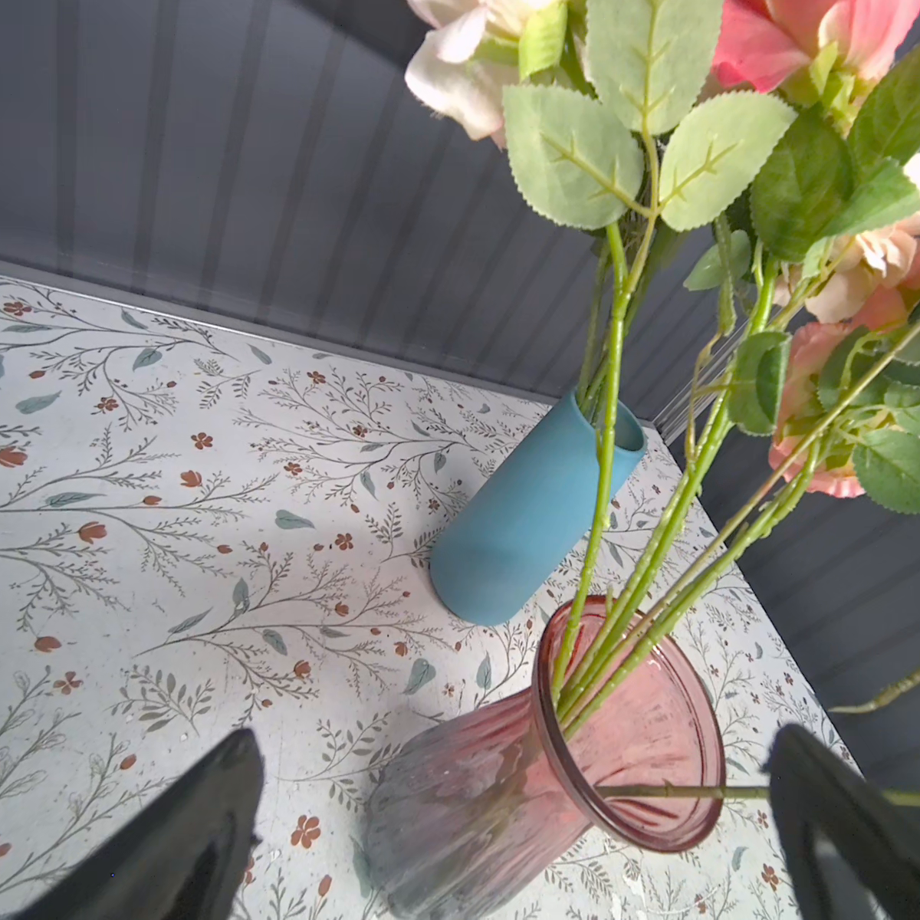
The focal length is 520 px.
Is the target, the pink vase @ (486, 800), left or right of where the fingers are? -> Pretty sure it's left.
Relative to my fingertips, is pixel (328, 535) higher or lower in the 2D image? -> Pixel (328, 535) is higher in the 2D image.
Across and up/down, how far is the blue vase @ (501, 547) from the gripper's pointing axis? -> It's 10 millimetres to the left and 157 millimetres down in the gripper's frame.
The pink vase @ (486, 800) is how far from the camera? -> 254 millimetres or so.
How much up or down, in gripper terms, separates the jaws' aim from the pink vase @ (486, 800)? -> It's 167 millimetres down.
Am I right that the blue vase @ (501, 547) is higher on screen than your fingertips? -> Yes.
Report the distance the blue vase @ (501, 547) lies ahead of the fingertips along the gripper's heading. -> 275 millimetres forward.
